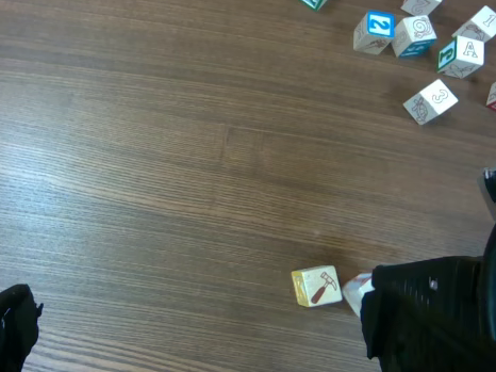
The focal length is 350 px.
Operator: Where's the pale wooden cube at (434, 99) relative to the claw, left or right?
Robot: right
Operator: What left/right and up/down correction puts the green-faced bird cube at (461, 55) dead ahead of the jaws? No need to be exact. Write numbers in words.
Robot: twenty-seven centimetres right, three centimetres up
